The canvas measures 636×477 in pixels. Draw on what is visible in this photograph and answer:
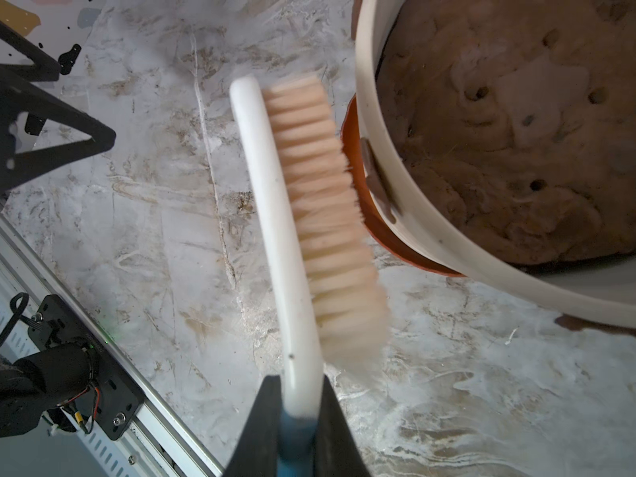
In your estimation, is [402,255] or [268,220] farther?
[402,255]

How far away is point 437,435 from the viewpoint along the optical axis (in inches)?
10.56

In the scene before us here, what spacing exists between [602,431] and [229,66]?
0.49 m

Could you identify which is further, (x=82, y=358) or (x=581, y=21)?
(x=82, y=358)

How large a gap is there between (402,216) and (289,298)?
83 mm

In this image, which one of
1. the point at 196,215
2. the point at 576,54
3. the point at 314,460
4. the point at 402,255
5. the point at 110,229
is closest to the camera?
the point at 314,460

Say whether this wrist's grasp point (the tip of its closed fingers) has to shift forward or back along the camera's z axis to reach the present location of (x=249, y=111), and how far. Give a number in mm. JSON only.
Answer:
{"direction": "back", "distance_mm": 21}

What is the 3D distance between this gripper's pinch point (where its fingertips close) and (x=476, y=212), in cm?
13.7

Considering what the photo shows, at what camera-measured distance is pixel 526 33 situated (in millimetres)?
154

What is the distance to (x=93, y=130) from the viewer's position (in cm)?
17.2

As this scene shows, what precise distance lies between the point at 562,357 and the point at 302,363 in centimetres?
29.7

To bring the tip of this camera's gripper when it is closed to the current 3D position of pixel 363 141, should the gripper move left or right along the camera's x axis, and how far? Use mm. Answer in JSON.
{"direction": "right", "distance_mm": 28}

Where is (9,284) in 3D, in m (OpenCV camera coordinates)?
(-0.467, 0.064, 0.367)

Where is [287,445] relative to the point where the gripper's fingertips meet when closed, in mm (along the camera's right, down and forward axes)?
(0, -4, -32)

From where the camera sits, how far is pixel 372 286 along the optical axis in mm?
72

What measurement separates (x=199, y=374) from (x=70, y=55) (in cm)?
47.0

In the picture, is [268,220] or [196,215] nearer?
[268,220]

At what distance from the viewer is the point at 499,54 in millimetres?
157

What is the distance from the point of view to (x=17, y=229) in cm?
36.8

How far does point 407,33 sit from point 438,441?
321mm

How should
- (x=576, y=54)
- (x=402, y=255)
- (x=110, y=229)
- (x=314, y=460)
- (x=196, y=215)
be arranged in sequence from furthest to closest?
(x=110, y=229) → (x=196, y=215) → (x=402, y=255) → (x=576, y=54) → (x=314, y=460)

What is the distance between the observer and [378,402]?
0.28 m

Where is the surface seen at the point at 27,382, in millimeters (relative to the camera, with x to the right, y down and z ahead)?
(-312, 144, 262)

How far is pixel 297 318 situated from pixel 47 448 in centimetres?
54.2

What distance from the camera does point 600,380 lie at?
24.8 centimetres

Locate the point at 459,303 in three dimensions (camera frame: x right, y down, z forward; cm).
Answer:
(13.3, 5.7, 26.6)

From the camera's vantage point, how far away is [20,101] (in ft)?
0.42
